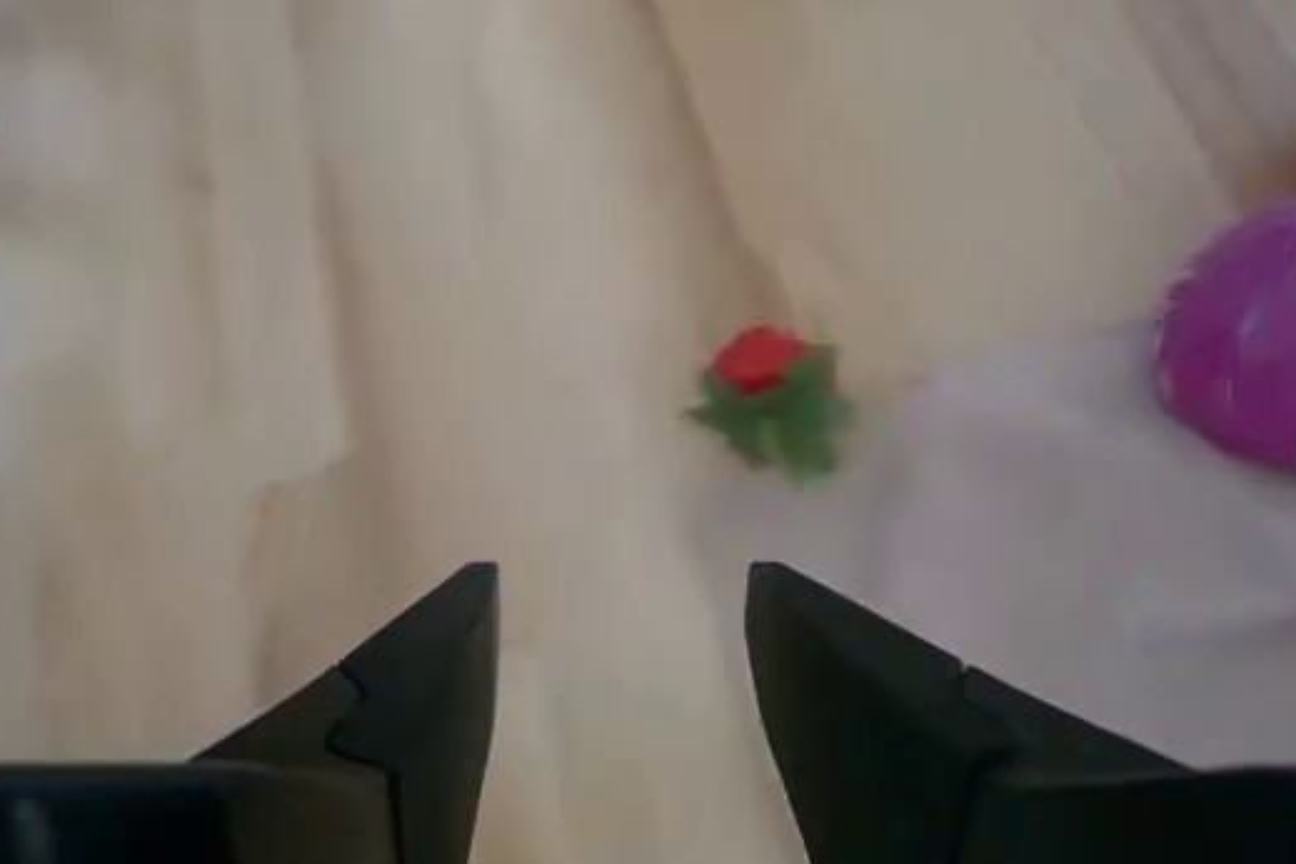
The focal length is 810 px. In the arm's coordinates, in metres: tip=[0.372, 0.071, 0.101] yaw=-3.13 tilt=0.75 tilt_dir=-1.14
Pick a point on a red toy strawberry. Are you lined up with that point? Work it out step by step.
Red toy strawberry: pixel (772, 408)
Spot straight below the gripper: (752, 654)
Gap right in the picture ≈ 0.012 m
Gap up in the picture ≈ 0.056 m
Picture right, in the arm's axes = (cos(yaw), sin(yaw)) = (cos(-3.13), sin(-3.13)) = (-1.000, -0.012)
Picture up, in the arm's axes = (-sin(yaw), cos(yaw)) = (0.012, -1.000)
Move = gap right * picture right + gap up * picture up = 0.012 * (-1.000, -0.012) + 0.056 * (0.012, -1.000) = (-0.011, -0.056) m
Target = tip + move = (0.372, 0.071) + (-0.011, -0.056) = (0.361, 0.015) m
Distance to move = sqrt((-0.011)^2 + (-0.056)^2) = 0.057 m
Lined up (within 0.02 m)? 0.057 >= 0.02, so no
